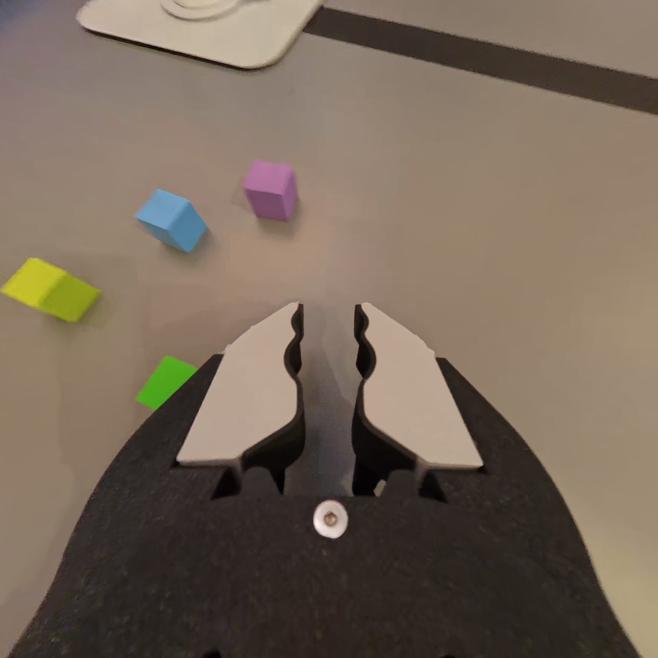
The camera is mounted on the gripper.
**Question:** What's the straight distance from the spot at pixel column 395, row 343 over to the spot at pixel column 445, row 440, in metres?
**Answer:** 0.039 metres

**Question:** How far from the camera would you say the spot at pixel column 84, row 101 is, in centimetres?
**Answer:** 24.9 centimetres

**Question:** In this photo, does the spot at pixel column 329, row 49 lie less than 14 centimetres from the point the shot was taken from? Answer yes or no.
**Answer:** no

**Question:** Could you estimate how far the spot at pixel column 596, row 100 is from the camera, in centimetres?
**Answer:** 22.7 centimetres

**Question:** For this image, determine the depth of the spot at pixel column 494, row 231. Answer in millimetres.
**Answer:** 190 millimetres

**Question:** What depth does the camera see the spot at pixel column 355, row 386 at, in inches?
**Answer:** 6.3 inches

